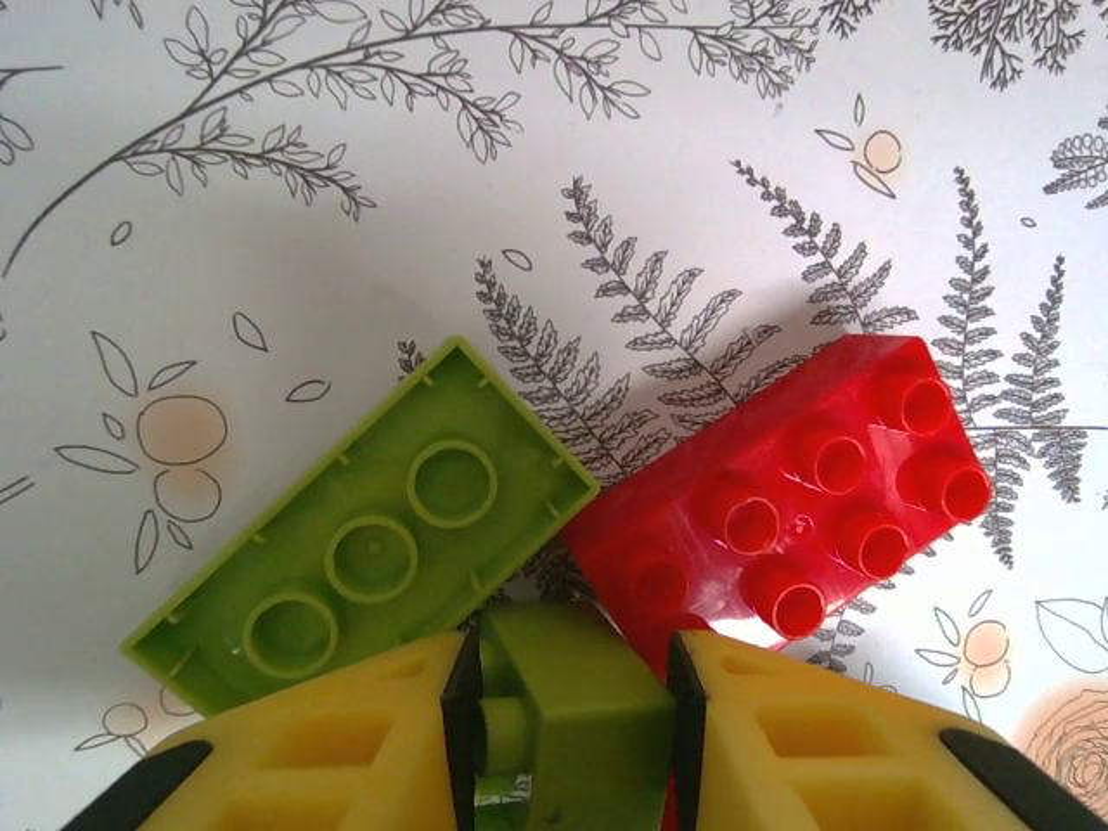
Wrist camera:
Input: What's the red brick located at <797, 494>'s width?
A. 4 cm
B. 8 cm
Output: A
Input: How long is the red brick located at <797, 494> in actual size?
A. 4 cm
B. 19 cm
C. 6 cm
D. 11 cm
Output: C
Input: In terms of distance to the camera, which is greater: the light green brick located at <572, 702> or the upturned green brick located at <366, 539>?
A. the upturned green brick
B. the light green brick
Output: A
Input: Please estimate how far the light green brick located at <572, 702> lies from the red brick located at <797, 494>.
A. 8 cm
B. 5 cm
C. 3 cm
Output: B
